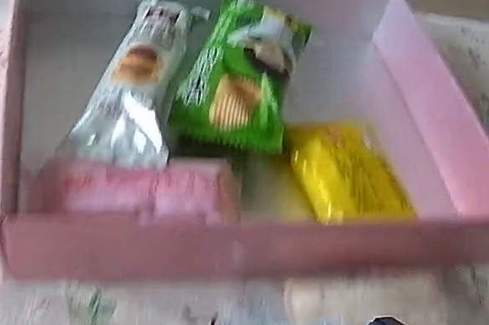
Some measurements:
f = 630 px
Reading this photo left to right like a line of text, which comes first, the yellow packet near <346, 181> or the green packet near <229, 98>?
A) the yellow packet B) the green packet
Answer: B)
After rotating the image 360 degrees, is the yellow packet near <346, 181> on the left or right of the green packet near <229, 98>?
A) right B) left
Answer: A)
